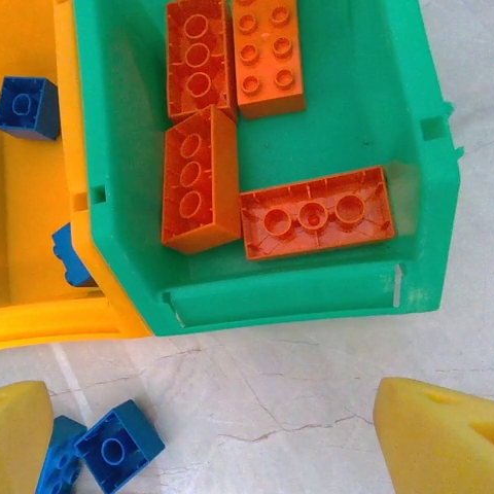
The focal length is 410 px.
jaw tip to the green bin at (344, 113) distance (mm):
162
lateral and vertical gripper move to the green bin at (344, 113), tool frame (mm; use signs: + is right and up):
(67, 44)
